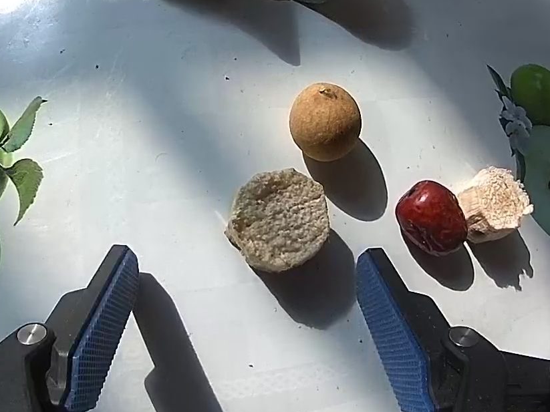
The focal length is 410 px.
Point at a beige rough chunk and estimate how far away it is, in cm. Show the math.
Position in the image: (278, 222)
Endpoints: (226, 229), (327, 213)
Span in the image = √((327 − 226)² + (229 − 213)²) = 102 px
True span ≈ 3.0 cm
Depth = focal length × true span ÷ span in the image = 410 × 3.0 ÷ 102 = 12.1 cm
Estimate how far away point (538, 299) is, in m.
0.135
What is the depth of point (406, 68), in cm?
16.1
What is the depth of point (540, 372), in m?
0.062
